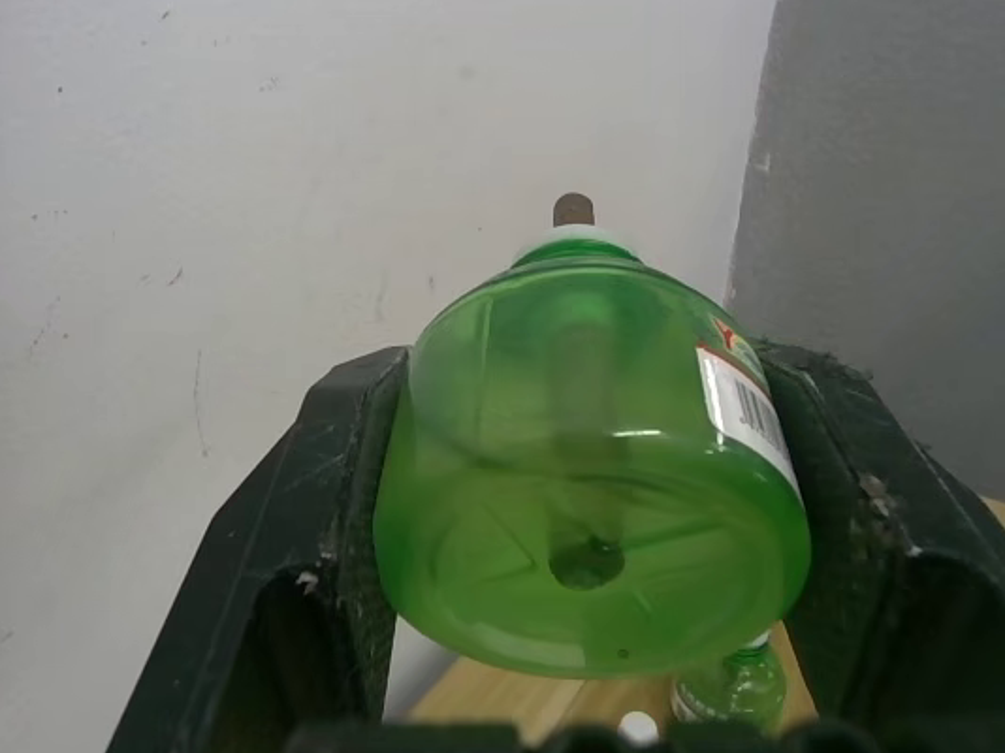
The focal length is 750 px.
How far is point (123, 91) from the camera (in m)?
0.168
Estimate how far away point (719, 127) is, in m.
0.541
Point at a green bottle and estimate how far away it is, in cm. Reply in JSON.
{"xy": [590, 514], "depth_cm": 7.1}
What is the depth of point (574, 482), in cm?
6.9
